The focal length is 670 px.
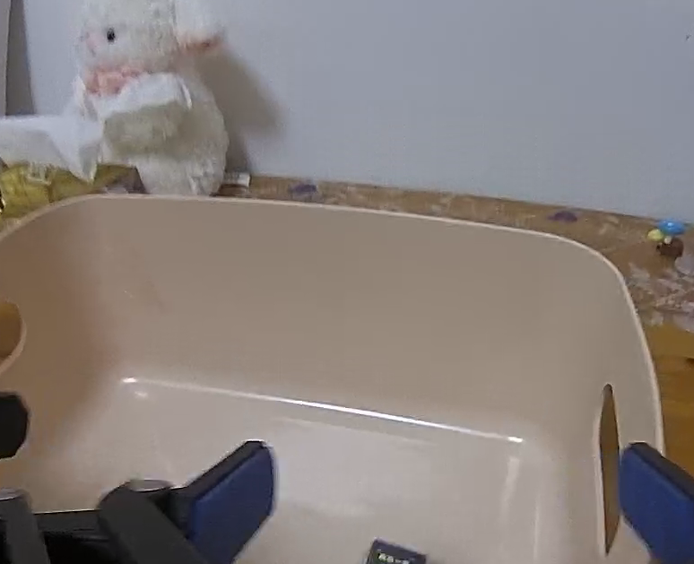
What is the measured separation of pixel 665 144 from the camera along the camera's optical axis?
530mm

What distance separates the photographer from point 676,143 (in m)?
0.53

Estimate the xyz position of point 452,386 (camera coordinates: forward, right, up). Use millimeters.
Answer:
(322, 51, -51)

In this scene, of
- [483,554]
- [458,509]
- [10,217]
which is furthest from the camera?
[10,217]

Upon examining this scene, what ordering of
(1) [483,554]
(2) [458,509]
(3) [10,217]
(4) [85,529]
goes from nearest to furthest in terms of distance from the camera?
(4) [85,529] → (1) [483,554] → (2) [458,509] → (3) [10,217]

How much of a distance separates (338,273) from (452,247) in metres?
0.06

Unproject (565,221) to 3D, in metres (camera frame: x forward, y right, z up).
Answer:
(0.553, 0.186, 0.053)

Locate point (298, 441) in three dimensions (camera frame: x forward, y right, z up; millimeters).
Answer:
(329, -26, -79)

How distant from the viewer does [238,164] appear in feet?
2.15

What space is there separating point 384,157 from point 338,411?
1.064 ft

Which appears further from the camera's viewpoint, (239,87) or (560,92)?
(239,87)

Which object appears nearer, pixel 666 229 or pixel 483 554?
pixel 483 554

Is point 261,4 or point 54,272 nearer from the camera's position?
point 54,272

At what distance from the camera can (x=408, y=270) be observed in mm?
304

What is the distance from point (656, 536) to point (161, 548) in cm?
8.2

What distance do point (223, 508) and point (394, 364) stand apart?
0.22 m

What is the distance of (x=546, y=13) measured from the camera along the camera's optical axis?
0.51m

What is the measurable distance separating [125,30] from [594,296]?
43.4cm

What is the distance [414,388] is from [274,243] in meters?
0.10

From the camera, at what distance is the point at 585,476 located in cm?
24.8

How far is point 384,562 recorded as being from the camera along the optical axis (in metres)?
0.24

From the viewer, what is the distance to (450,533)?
27.7 cm

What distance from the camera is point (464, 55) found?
1.784 feet
